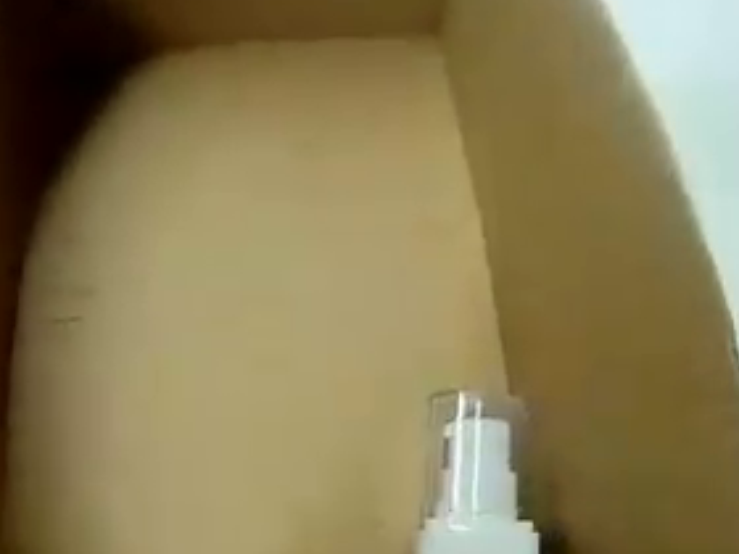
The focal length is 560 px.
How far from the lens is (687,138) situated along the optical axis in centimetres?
19.9

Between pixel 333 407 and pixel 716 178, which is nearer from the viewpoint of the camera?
pixel 333 407

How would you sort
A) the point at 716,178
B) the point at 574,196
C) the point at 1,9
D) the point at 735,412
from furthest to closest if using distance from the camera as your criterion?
the point at 716,178, the point at 1,9, the point at 574,196, the point at 735,412

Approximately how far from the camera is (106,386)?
14.3 cm

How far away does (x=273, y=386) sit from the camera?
0.147 m

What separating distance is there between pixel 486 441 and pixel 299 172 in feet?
0.358

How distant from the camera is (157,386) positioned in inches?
5.68

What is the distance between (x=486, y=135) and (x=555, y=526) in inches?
4.34

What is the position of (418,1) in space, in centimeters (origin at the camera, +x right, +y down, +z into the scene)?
(1.6, -10.4, 18.9)

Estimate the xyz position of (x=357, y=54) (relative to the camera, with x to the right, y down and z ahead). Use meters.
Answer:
(-0.005, -0.086, 0.200)

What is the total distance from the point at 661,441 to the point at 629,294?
0.026m

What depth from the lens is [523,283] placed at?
0.139m

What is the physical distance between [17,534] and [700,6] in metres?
0.388

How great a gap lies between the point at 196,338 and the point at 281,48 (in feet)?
0.383

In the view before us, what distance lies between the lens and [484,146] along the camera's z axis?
161 mm

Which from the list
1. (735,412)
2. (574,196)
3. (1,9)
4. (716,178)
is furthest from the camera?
(716,178)

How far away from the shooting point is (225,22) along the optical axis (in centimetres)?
18.9

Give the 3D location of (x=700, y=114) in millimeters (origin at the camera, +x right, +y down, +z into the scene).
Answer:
(142, -78, 207)

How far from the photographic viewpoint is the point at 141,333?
0.150 meters

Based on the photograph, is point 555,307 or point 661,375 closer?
point 661,375

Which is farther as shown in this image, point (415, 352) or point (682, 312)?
point (415, 352)

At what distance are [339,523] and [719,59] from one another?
0.275 m

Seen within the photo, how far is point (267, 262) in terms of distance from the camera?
6.39 inches
